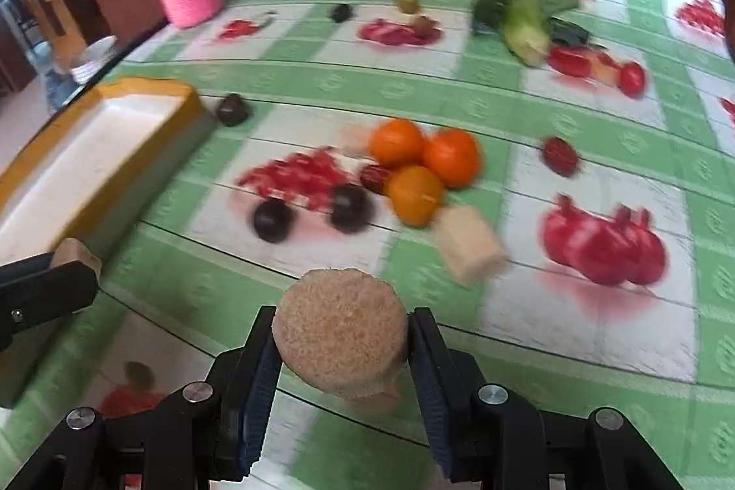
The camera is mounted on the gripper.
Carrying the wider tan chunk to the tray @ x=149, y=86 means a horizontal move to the left in the frame.
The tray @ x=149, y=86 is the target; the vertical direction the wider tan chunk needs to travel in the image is up.
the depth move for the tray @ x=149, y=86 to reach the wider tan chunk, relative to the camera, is closer
